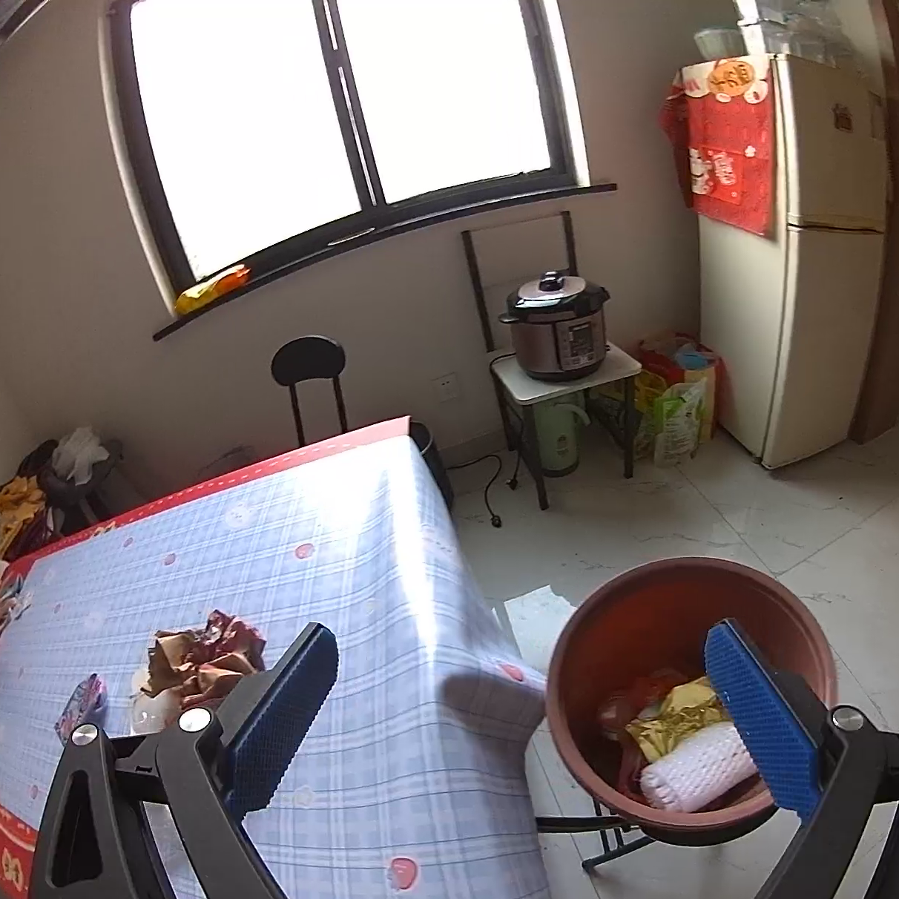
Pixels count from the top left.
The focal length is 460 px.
Quick one: the rice cooker at (555, 320) narrower than 60 centimeters?
yes

Going by the photo, to move the rice cooker at (555, 320) to where the cream fridge at (789, 303) is, would you go right or left?
right

